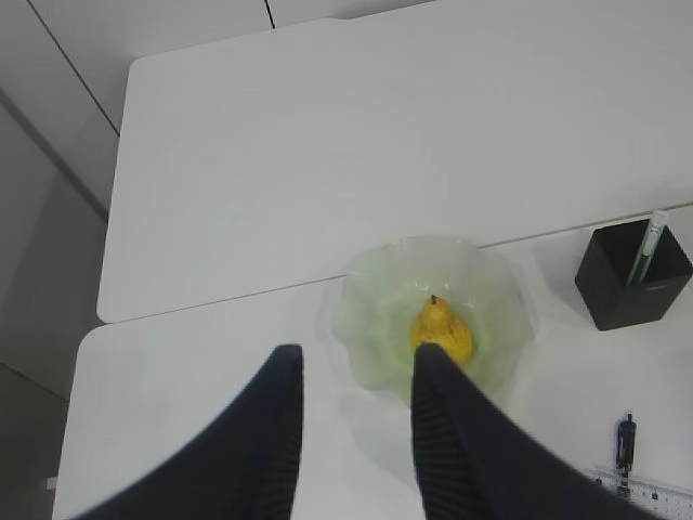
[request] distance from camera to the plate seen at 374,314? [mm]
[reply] 660
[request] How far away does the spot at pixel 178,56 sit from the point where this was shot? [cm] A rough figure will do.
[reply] 106
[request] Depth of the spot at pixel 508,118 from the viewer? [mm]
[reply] 835
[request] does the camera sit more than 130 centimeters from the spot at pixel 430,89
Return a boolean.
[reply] false
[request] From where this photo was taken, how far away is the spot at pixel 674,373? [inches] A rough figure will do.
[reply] 23
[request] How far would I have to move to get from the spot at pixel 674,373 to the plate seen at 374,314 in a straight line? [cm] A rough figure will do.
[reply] 33
